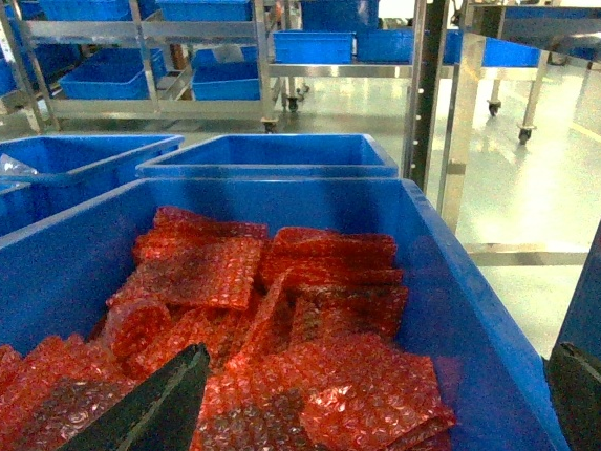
* **sideways alignment to the large blue bin at (x=58, y=267):** 0.25 metres to the left
* **remaining end effector advance to the large blue bin at (x=58, y=267):** 0.23 metres
